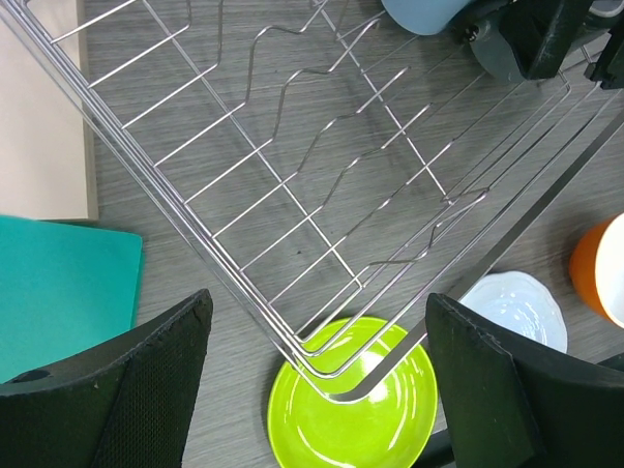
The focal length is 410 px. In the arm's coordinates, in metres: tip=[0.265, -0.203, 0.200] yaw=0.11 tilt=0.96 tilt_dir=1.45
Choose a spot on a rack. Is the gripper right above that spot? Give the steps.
Rack: pixel (359, 279)
Where the gripper would land: (250, 284)
Error right in the picture ≈ 0.093 m
Error up in the picture ≈ 0.005 m
Picture right, in the arm's axes = (cos(yaw), sin(yaw)) = (cos(0.11), sin(0.11)) = (0.994, 0.110)
Picture up, in the arm's axes = (-sin(yaw), cos(yaw)) = (-0.110, 0.994)
Move = error right × picture right + error up × picture up = 0.093 × (0.994, 0.110) + 0.005 × (-0.110, 0.994) = (0.092, 0.015) m
Goal = tip + move = (0.265, -0.203) + (0.092, 0.015) = (0.357, -0.188) m
Distance to move = √(0.092² + 0.015²) = 0.093 m
Lined up (within 0.02 m)? 0.093 ≥ 0.02, so no
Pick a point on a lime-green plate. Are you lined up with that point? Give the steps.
Lime-green plate: pixel (336, 449)
Where the gripper would land: (250, 284)
Error right in the picture ≈ 0.073 m
Error up in the picture ≈ -0.139 m
Picture right, in the arm's axes = (cos(yaw), sin(yaw)) = (cos(0.11), sin(0.11)) = (0.994, 0.110)
Picture up, in the arm's axes = (-sin(yaw), cos(yaw)) = (-0.110, 0.994)
Move = error right × picture right + error up × picture up = 0.073 × (0.994, 0.110) + (-0.139) × (-0.110, 0.994) = (0.088, -0.130) m
Goal = tip + move = (0.265, -0.203) + (0.088, -0.130) = (0.353, -0.333) m
Distance to move = √(0.088² + (-0.130)²) = 0.157 m
Lined up (within 0.02 m)? 0.157 ≥ 0.02, so no
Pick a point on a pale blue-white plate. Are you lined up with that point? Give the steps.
Pale blue-white plate: pixel (511, 299)
Where the gripper would land: (250, 284)
Error right in the picture ≈ 0.245 m
Error up in the picture ≈ -0.016 m
Picture right, in the arm's axes = (cos(yaw), sin(yaw)) = (cos(0.11), sin(0.11)) = (0.994, 0.110)
Picture up, in the arm's axes = (-sin(yaw), cos(yaw)) = (-0.110, 0.994)
Move = error right × picture right + error up × picture up = 0.245 × (0.994, 0.110) + (-0.016) × (-0.110, 0.994) = (0.245, 0.011) m
Goal = tip + move = (0.265, -0.203) + (0.245, 0.011) = (0.510, -0.192) m
Distance to move = √(0.245² + 0.011²) = 0.245 m
Lined up (within 0.02 m)? 0.245 ≥ 0.02, so no
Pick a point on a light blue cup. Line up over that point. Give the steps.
Light blue cup: pixel (424, 18)
Where the gripper would land: (250, 284)
Error right in the picture ≈ 0.119 m
Error up in the picture ≈ 0.206 m
Picture right, in the arm's axes = (cos(yaw), sin(yaw)) = (cos(0.11), sin(0.11)) = (0.994, 0.110)
Picture up, in the arm's axes = (-sin(yaw), cos(yaw)) = (-0.110, 0.994)
Move = error right × picture right + error up × picture up = 0.119 × (0.994, 0.110) + 0.206 × (-0.110, 0.994) = (0.096, 0.218) m
Goal = tip + move = (0.265, -0.203) + (0.096, 0.218) = (0.361, 0.015) m
Distance to move = √(0.096² + 0.218²) = 0.238 m
Lined up to begin with (within 0.02 m)? 0.238 ≥ 0.02, so no
